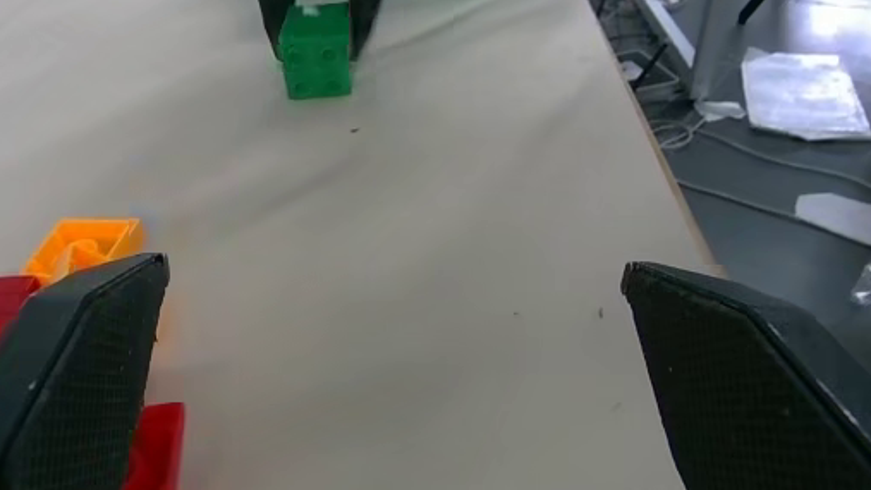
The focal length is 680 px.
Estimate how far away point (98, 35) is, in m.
0.479
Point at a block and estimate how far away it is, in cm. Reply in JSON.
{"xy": [313, 54], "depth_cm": 32.3}
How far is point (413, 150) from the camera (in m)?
0.296
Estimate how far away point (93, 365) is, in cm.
7.3
